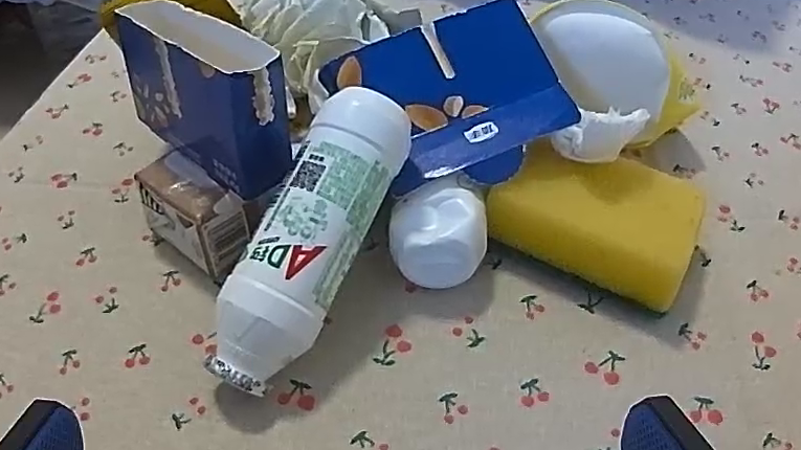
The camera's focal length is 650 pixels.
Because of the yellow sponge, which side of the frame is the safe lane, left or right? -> Left.
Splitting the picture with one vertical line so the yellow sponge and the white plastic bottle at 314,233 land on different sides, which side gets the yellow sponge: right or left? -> Right.
